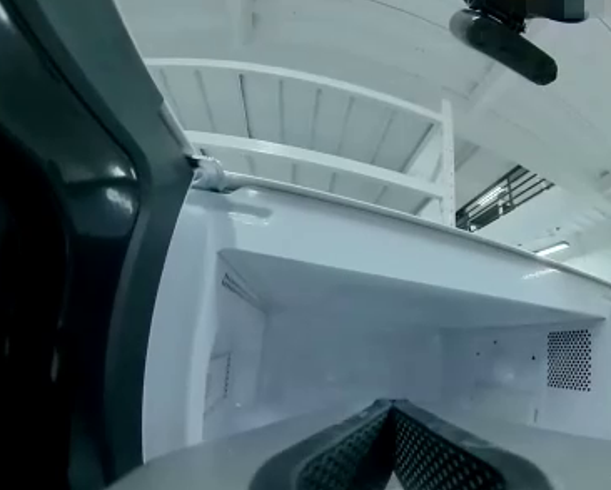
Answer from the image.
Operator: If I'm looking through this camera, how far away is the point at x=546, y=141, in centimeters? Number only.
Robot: 170
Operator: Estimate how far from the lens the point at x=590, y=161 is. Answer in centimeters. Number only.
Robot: 158
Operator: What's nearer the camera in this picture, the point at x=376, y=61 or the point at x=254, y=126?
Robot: point at x=254, y=126
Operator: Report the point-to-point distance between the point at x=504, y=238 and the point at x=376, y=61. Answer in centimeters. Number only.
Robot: 372
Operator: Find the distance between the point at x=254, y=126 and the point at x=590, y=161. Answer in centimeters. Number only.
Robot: 325
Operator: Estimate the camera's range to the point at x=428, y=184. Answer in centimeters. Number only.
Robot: 88
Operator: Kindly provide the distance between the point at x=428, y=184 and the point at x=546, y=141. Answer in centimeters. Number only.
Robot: 219
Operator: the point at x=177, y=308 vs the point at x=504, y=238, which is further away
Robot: point at x=504, y=238
